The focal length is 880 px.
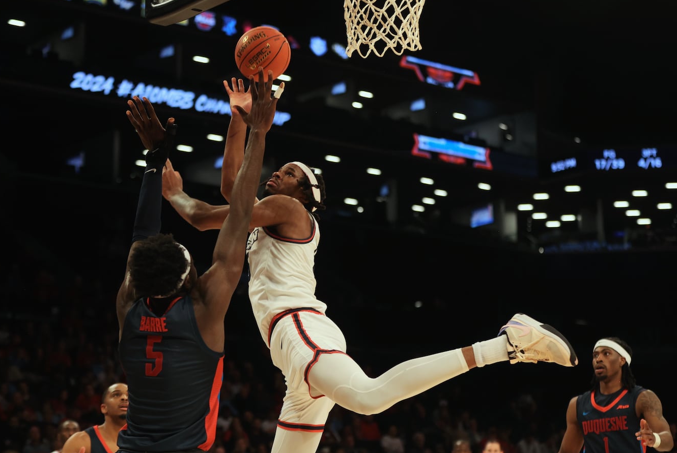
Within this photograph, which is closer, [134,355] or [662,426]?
[134,355]

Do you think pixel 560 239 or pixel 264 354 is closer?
pixel 264 354

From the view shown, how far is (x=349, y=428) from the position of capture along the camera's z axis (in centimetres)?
1600

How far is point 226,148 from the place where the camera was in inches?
232

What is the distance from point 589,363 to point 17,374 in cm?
1691

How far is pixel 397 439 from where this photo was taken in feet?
53.7

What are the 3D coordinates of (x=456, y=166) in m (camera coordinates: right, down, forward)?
(3.80, -1.94, 28.27)

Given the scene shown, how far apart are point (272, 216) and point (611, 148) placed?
25.0 m

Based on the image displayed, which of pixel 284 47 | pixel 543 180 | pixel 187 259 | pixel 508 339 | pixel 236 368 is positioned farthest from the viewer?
pixel 543 180

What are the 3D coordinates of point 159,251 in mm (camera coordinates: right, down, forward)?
(-694, 97, 3391)

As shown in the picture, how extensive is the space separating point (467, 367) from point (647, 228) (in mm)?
28355

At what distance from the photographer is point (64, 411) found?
13014 mm

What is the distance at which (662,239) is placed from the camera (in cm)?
2832

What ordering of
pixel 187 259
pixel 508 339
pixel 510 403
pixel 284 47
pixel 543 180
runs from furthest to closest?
pixel 543 180 → pixel 510 403 → pixel 284 47 → pixel 508 339 → pixel 187 259

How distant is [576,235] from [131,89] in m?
16.5

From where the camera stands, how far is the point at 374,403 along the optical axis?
467 cm

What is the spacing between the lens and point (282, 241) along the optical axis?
545cm

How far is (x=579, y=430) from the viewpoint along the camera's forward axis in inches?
274

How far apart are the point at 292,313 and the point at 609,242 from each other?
26363 mm

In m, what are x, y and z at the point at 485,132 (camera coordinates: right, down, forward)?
(5.57, -3.56, 33.12)

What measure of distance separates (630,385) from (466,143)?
22.1 metres

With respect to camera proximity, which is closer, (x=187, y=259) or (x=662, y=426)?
(x=187, y=259)

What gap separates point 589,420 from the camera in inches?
270
